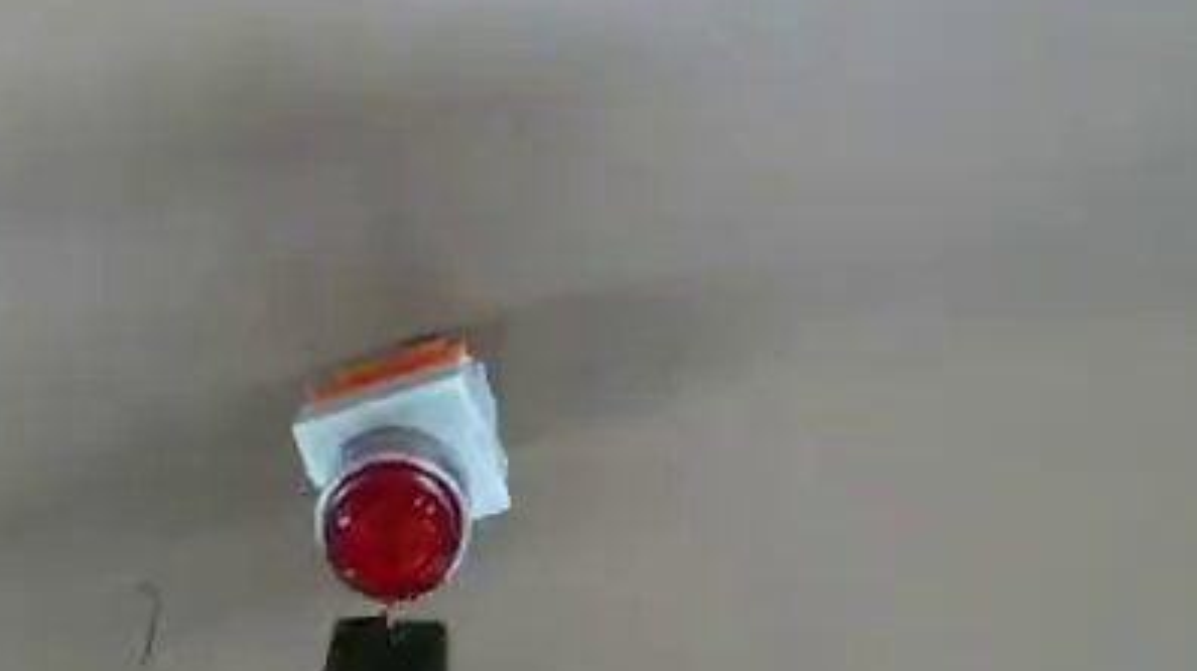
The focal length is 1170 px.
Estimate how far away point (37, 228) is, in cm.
27.1
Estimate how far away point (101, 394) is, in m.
0.279
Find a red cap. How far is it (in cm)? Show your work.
Location: (394, 512)
Edges: (360, 593), (424, 466)
Apparent span = sqrt((424 - 360)**2 + (593 - 466)**2) = 142 px
Actual span ~ 2.4 cm
Depth = focal length * actual span / apparent span = 1170 * 2.4 / 142 = 19.8 cm
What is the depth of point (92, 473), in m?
0.283
